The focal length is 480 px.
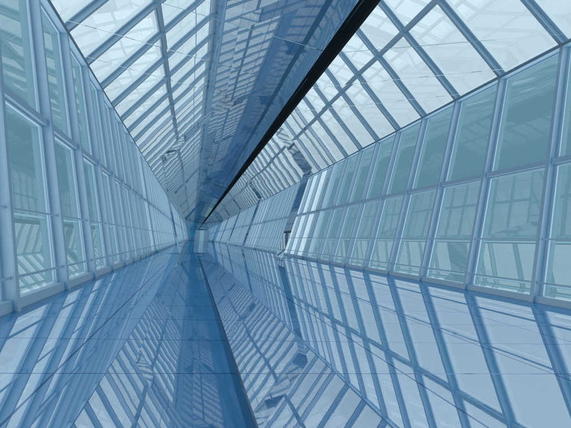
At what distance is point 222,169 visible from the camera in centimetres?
2249

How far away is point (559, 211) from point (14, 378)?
45.0m

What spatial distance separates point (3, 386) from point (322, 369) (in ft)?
5.69

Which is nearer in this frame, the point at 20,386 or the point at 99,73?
the point at 20,386

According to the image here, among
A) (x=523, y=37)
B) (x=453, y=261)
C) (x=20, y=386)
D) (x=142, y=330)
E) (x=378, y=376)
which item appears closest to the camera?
(x=20, y=386)

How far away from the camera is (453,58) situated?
8.48 m

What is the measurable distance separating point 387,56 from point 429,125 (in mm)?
32672

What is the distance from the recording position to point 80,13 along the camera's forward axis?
7.86 m

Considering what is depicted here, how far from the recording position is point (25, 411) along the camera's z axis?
239 cm

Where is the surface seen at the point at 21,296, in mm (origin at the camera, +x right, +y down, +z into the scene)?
(-2661, 786, 5324)

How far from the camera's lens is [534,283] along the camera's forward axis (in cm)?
820

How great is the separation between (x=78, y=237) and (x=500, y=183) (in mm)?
31989

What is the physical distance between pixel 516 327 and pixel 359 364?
8.86ft

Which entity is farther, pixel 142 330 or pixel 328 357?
pixel 142 330

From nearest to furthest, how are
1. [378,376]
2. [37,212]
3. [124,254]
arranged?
[378,376] < [37,212] < [124,254]

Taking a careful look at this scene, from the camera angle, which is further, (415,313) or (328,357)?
(415,313)

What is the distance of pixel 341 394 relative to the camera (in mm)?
2866

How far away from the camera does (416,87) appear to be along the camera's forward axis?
410 inches

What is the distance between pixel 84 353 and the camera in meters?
3.48

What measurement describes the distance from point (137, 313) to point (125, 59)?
21.2ft

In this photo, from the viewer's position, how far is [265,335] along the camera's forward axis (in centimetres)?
440

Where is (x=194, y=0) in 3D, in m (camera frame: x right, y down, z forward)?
(-1.32, -2.98, 6.37)

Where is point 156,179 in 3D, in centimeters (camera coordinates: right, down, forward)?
(-608, -159, 2331)
